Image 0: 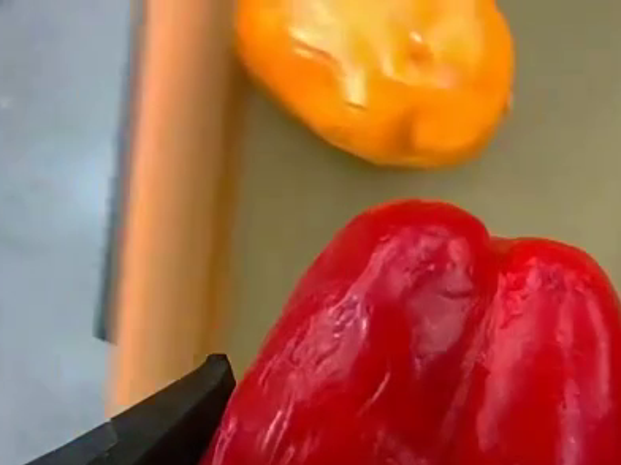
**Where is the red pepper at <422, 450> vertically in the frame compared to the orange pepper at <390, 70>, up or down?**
Down

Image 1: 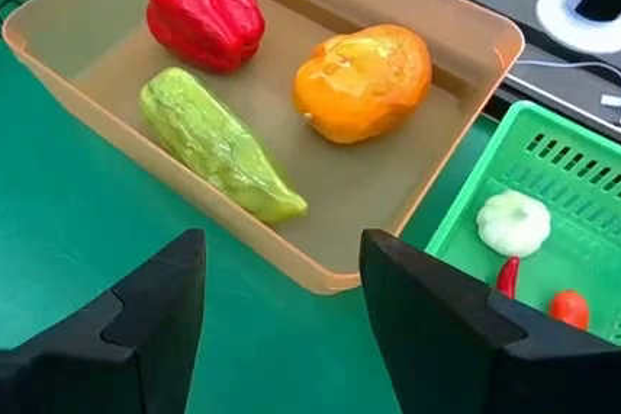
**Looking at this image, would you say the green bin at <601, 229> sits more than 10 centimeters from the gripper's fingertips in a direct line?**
Yes

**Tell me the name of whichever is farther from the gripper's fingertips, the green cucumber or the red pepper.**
The red pepper

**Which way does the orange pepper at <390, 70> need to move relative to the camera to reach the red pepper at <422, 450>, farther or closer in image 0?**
Closer

